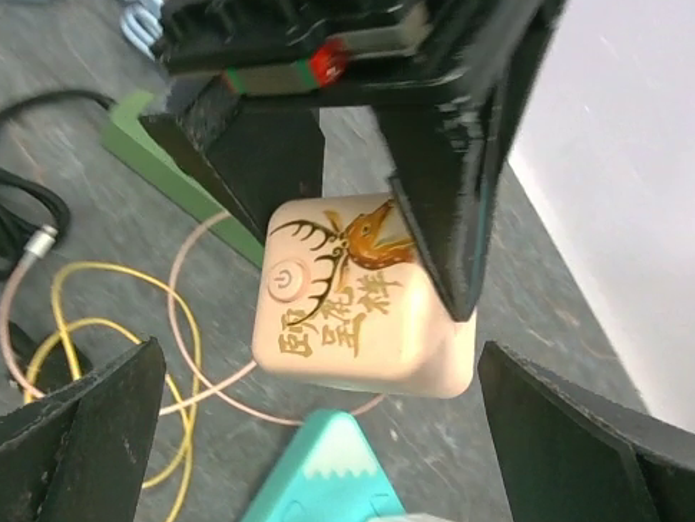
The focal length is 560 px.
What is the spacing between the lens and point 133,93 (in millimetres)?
406

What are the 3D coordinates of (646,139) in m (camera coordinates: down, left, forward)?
(-0.130, -0.321, 0.612)

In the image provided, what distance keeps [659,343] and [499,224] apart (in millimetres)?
238

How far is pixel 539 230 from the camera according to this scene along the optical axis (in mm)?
678

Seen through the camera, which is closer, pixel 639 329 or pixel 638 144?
pixel 638 144

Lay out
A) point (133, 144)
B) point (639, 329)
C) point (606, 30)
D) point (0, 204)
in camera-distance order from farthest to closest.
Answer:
point (639, 329), point (606, 30), point (133, 144), point (0, 204)

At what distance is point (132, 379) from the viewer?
0.406 feet

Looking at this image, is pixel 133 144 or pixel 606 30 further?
pixel 606 30

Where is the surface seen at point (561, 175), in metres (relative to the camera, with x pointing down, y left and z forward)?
(-0.103, -0.258, 0.688)

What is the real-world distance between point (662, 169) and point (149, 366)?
2.041ft

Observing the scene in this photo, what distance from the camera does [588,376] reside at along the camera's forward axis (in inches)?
24.26

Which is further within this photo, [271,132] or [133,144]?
[133,144]

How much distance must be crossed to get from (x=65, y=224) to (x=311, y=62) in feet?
0.95

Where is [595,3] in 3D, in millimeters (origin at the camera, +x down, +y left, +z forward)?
(-278, -268, 618)

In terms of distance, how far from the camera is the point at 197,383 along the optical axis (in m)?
0.37

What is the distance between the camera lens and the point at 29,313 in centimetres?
33.5

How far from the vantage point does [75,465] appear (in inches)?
3.72

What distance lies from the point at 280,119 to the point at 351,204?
40mm

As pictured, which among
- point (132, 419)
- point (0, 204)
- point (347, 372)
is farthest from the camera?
point (0, 204)

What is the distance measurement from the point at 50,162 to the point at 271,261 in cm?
28.0

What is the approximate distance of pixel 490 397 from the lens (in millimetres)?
141

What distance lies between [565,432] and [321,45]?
8.8 centimetres

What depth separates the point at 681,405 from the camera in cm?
66.0
